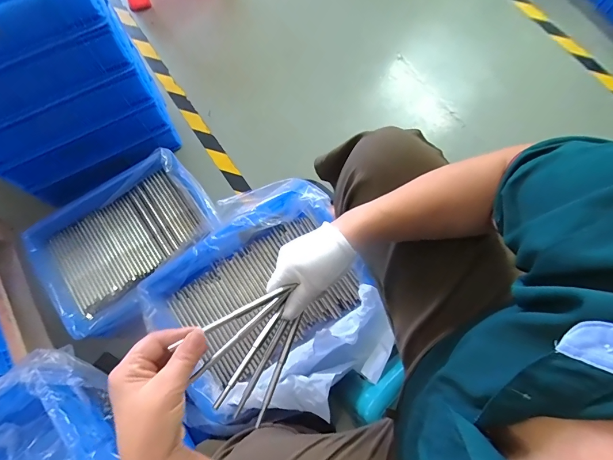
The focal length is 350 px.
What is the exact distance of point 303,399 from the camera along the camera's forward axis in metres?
0.601

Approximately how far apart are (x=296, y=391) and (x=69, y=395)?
0.375 metres

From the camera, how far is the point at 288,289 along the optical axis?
0.384 metres

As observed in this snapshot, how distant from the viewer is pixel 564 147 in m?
0.316

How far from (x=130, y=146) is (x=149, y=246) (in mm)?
274

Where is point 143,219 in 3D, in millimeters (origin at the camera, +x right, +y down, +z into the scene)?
(-425, -26, 887)

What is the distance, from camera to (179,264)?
2.312 feet

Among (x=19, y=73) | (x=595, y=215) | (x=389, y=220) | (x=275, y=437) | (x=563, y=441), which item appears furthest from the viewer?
(x=19, y=73)

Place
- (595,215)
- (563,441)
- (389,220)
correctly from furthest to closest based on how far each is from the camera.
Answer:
(389,220) > (595,215) > (563,441)

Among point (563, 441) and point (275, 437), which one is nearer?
point (563, 441)

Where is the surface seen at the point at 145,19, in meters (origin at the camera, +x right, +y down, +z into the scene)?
(-0.587, -0.761, 1.281)

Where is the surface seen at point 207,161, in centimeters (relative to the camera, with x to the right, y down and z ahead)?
(-29.0, -19.7, 101.3)

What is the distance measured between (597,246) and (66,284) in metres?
0.984

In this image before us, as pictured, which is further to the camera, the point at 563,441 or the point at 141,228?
the point at 141,228

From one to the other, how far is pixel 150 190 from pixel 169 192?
52 mm

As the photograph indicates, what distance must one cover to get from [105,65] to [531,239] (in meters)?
0.794

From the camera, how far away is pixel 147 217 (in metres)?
0.885

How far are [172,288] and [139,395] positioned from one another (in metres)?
0.470

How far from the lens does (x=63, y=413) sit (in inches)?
20.34

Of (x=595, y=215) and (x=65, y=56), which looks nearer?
(x=595, y=215)

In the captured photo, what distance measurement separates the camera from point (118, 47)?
2.249ft

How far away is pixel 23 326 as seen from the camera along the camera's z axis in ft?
2.769

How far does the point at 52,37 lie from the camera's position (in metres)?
0.617
